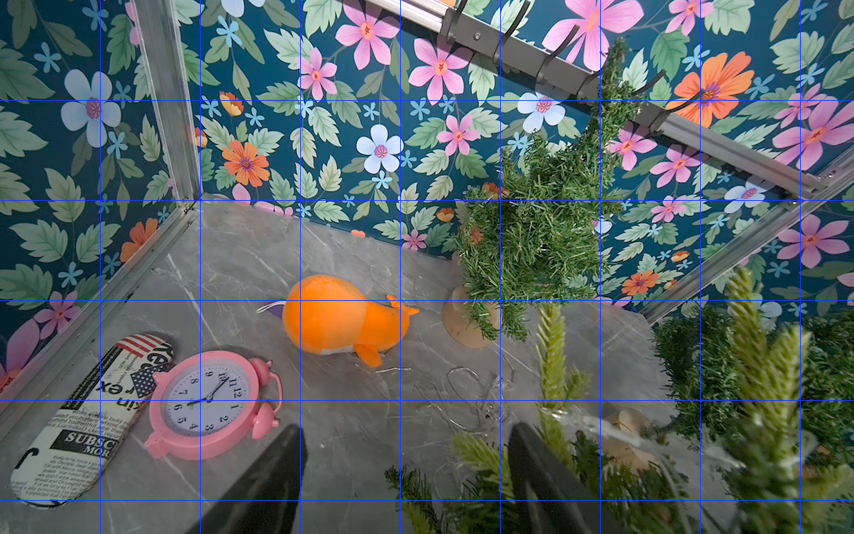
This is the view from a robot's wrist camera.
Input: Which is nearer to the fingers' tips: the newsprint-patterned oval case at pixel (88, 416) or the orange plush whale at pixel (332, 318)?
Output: The orange plush whale.
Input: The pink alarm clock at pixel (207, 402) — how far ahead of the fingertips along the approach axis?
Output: 176 millimetres.
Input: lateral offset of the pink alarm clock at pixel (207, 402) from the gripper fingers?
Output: Left 231 millimetres.
